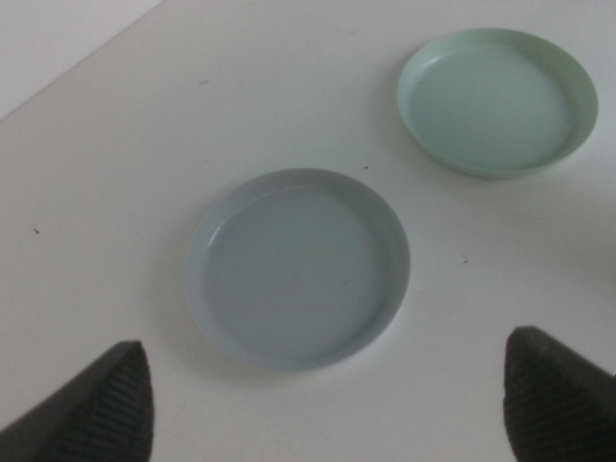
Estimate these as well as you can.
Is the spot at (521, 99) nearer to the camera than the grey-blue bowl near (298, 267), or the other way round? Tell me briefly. Going with the grey-blue bowl near (298, 267).
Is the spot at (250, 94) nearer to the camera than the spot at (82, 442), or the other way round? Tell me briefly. Going with the spot at (82, 442).
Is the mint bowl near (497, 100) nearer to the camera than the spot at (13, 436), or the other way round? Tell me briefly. Going with the spot at (13, 436).
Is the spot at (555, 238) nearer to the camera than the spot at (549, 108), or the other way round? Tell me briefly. Going with the spot at (555, 238).
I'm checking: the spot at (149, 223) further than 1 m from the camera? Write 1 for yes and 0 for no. 0
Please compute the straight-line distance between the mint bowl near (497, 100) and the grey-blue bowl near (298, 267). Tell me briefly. About 0.273 m.
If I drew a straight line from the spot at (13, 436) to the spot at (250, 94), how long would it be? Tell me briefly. Approximately 0.585 m.
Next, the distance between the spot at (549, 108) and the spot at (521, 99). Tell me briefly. Straight line: 0.029 m.
